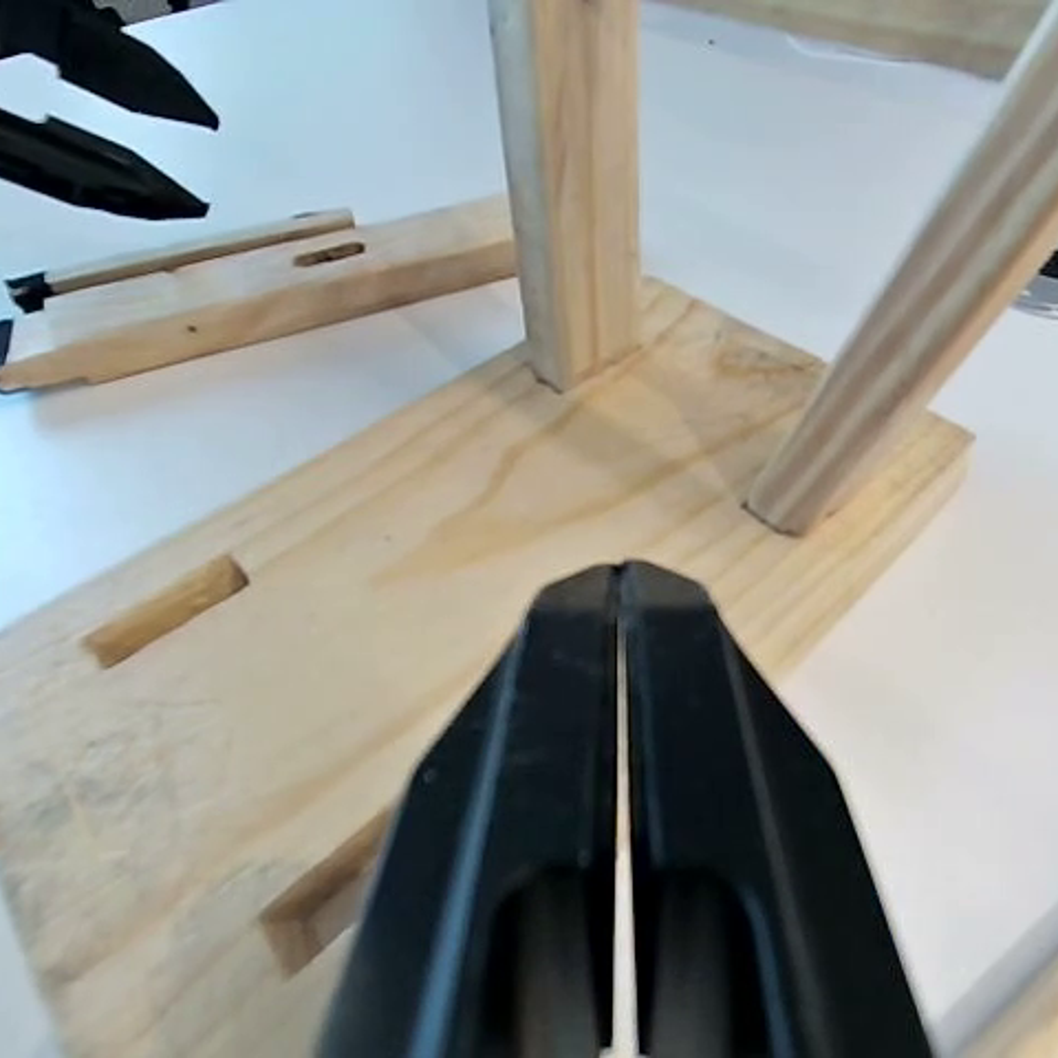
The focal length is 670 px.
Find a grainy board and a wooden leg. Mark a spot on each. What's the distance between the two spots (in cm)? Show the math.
Grainy board: pixel (164, 794), depth ≈ 13.4 cm
Wooden leg: pixel (567, 54), depth ≈ 15.9 cm
Offset in the image plane ≈ 18.5 cm
Depth offset = 15.9 − 13.4 = 2.5 cm
Distance = √(offset in the image plane² + depth offset²) = √(18.5² + 2.5²) = 18.7 cm
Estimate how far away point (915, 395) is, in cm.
13.5
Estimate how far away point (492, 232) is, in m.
0.285
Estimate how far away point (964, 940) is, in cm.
13.6
